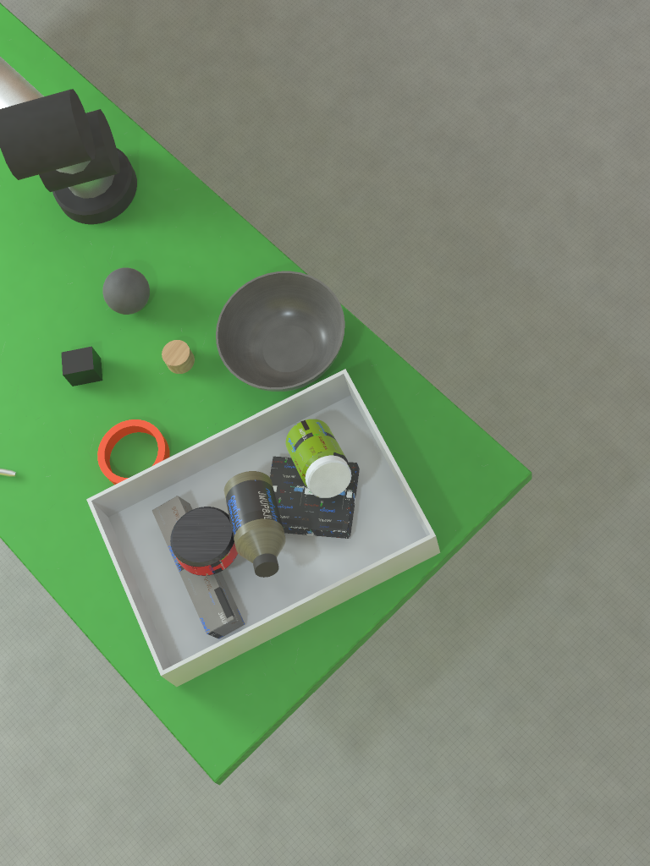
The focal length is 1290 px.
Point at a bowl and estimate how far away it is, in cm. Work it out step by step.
Pixel: (280, 331)
Edge pixels: (216, 331), (344, 331)
Size in the image = 344 - 216 = 128 px
True size ≈ 17.5 cm
Distance = focal length * true size / size in the image = 1290 * 17.5 / 128 = 176.4 cm
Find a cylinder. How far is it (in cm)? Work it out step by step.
Pixel: (178, 357)
Edge pixels: (168, 342), (187, 370)
Size in the image = sqrt((187 - 168)^2 + (370 - 342)^2) = 34 px
True size ≈ 4.7 cm
Distance = focal length * true size / size in the image = 1290 * 4.7 / 34 = 178.3 cm
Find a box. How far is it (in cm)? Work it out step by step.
Pixel: (310, 506)
Edge pixels: (275, 493), (354, 500)
Size in the image = sqrt((354 - 275)^2 + (500 - 493)^2) = 79 px
True size ≈ 10.6 cm
Distance = focal length * true size / size in the image = 1290 * 10.6 / 79 = 173.1 cm
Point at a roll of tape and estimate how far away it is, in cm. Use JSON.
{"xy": [118, 435], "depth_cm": 178.9}
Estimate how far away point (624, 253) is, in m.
2.529
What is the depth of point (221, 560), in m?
1.617
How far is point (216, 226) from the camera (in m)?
1.903
